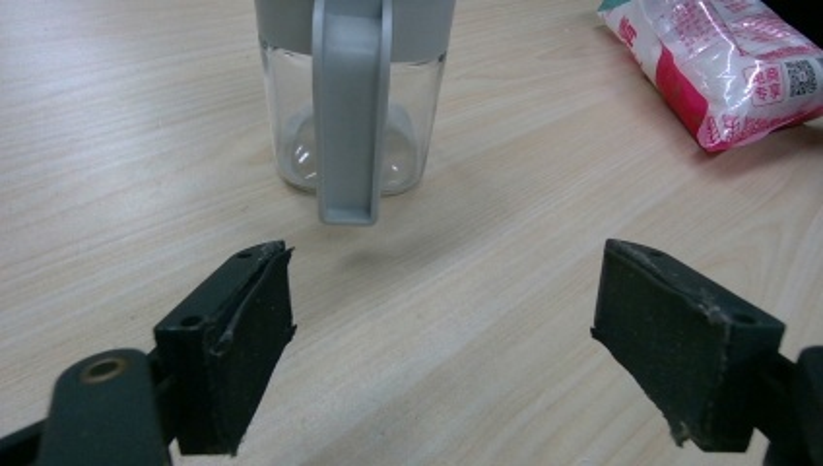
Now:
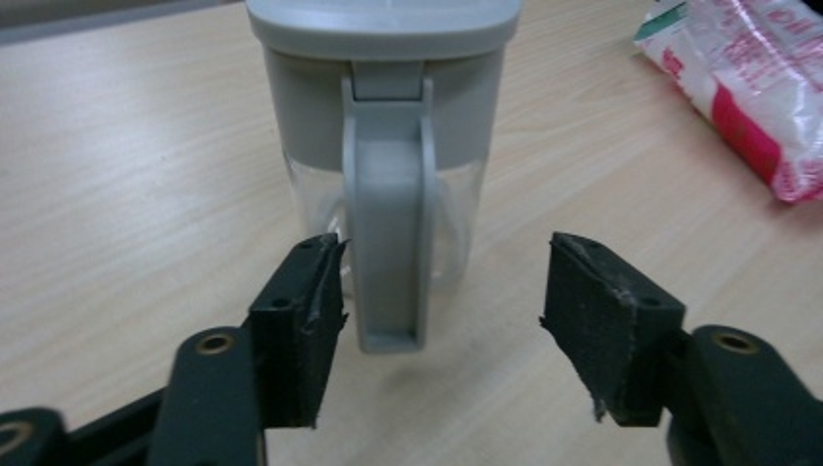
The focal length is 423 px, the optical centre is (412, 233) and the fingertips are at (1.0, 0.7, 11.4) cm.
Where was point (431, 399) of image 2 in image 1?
[382, 276]
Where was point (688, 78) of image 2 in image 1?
[639, 44]
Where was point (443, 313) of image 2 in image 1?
[397, 214]
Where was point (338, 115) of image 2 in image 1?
out of view
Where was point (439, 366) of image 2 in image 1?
[391, 253]
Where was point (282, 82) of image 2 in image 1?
out of view
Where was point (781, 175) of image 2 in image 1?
[705, 127]
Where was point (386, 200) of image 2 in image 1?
[348, 65]
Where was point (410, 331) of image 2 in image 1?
[366, 207]
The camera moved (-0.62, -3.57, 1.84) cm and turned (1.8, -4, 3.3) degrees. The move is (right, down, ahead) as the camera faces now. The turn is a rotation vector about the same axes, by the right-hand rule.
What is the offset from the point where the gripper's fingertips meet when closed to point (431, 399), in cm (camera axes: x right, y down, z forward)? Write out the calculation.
Match in image 1: (382, 276)
Lens distortion: small
With the camera's turn undone = (382, 276) rotated by (-1.8, 4, -3.3) degrees = (414, 290)
Disparity in y = 290 - 399 = -109 px
Pixels from centre = 290 - 233 = 57 px
Depth = (focal length * move down - pixels from centre * move ahead) / disparity = (423 * (-3.57) - 57 * 1.84) / (-109) = (-1510.11 - 104.88) / (-109) = -1614.99 / (-109) = 14.8 cm
Right of the camera = (x - centre x) * depth / focal length = (431 - 412) * 14.8 / 423 = 0.7 cm
Down from the camera = (y - centre y) * depth / focal length = (399 - 233) * 14.8 / 423 = 5.8 cm
Offset = (right, down, depth) - fingertips = (0.7, 5.8, 14.8) - (1.0, 0.7, 11.4) = (-0.3, 5.1, 3.4) cm
Between the fingers? no
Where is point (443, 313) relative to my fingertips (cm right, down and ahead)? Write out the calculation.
Match in image 1: (397, 214)
Lens distortion: small
With the camera's turn undone = (397, 214) rotated by (-1.8, 4, -3.3) degrees = (426, 227)
Disparity in y = 227 - 313 = -86 px
Pixels from centre = 227 - 233 = -6 px
Depth = (focal length * move down - pixels from centre * move ahead) / disparity = (423 * (-3.57) - (-6) * 1.84) / (-86) = (-1510.11 - (-11.04)) / (-86) = -1499.07 / (-86) = 17.4 cm
Right of the camera = (x - centre x) * depth / focal length = (443 - 412) * 17.4 / 423 = 1.3 cm
Down from the camera = (y - centre y) * depth / focal length = (313 - 233) * 17.4 / 423 = 3.3 cm
Offset = (right, down, depth) - fingertips = (1.3, 3.3, 17.4) - (1.0, 0.7, 11.4) = (0.3, 2.6, 6.0) cm
Between the fingers? no
